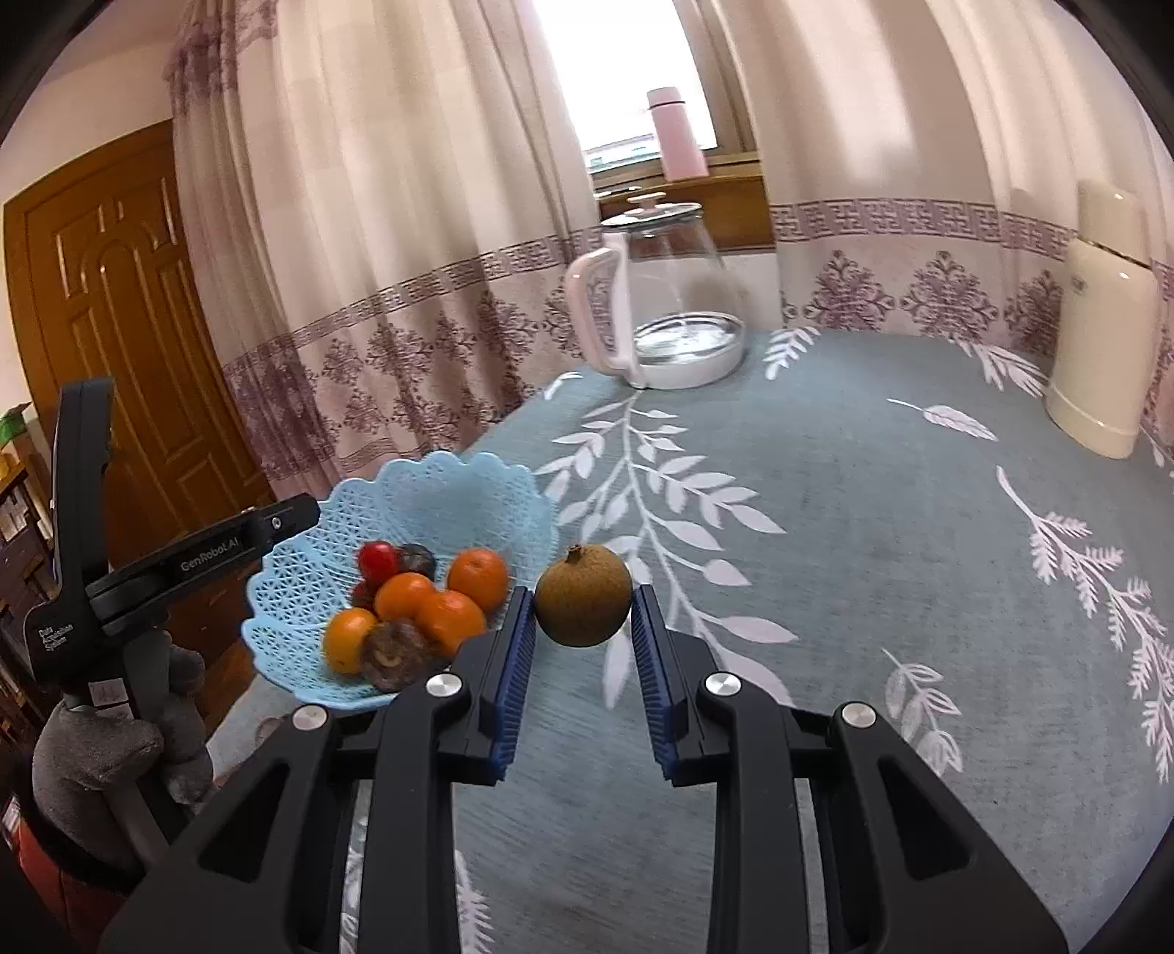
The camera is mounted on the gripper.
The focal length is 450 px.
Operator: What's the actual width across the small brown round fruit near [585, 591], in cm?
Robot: 2.8
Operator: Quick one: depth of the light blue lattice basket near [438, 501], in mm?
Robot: 341
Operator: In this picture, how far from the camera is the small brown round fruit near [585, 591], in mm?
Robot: 114
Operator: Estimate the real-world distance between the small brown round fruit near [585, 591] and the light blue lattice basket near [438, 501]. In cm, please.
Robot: 25.4
